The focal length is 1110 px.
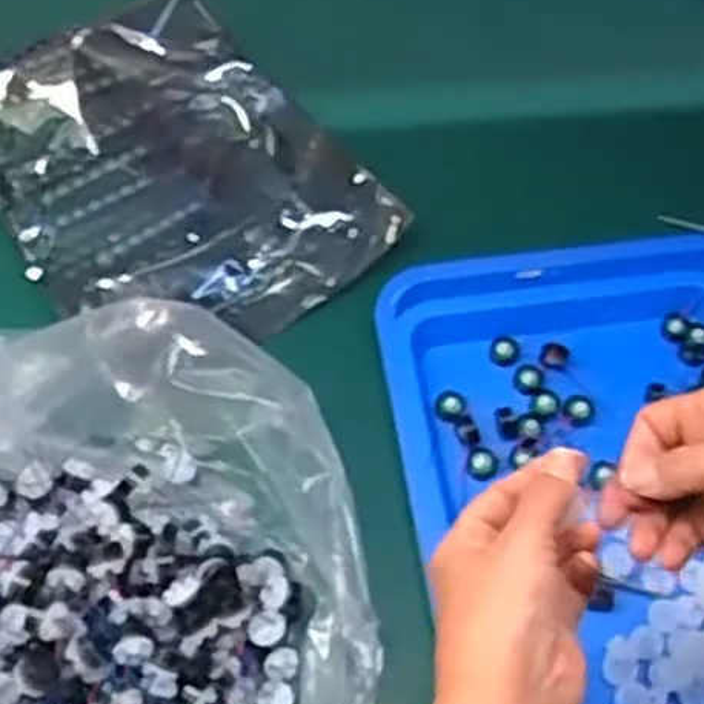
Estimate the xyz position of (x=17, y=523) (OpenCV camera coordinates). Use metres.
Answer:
(-0.197, 0.101, 0.669)

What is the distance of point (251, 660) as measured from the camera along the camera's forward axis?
0.676 m

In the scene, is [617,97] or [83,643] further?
[617,97]

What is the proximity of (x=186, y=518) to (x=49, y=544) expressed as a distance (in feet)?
0.313

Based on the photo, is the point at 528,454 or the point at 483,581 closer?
the point at 483,581

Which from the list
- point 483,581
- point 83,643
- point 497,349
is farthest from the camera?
point 497,349

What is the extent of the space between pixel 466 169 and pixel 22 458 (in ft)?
1.579

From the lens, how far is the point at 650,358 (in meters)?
0.820

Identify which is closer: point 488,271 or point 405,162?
point 488,271

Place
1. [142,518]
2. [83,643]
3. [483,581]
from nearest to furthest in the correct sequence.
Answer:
[483,581] → [83,643] → [142,518]

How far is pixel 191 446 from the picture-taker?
0.772 m

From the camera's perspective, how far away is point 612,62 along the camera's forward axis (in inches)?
39.97

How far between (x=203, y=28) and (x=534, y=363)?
1.404ft

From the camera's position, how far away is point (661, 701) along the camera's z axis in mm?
675

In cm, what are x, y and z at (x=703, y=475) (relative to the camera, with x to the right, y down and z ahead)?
(15.3, 5.4, 47.8)

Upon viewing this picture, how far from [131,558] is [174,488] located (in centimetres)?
9.2

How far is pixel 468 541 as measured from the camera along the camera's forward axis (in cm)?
48.7

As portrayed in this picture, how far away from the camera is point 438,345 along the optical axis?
31.98 inches

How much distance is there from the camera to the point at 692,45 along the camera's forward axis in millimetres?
985

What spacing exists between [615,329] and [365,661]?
0.322 m

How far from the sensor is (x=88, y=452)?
2.397 ft

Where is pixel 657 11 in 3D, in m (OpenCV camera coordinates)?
(0.288, -0.322, 1.031)

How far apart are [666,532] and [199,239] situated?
471mm
